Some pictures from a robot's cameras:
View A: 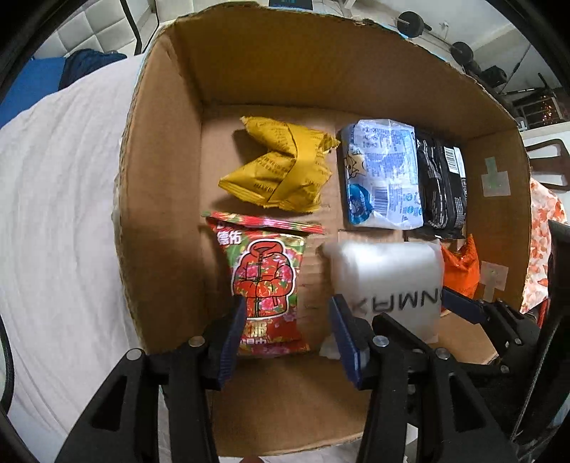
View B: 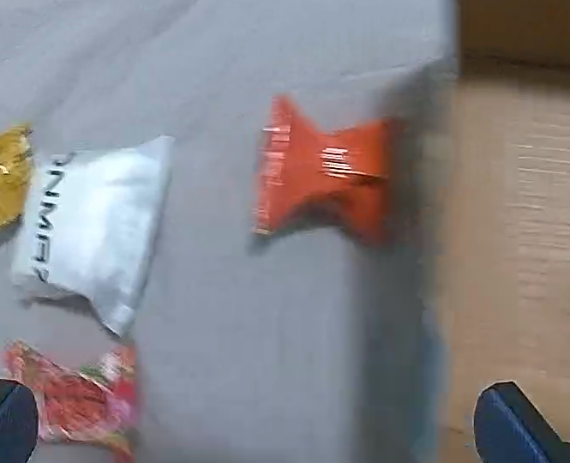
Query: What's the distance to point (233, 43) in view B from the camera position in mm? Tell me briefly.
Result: It's 381 millimetres away.
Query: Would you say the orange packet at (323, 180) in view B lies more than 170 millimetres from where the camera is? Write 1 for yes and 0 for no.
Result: 1
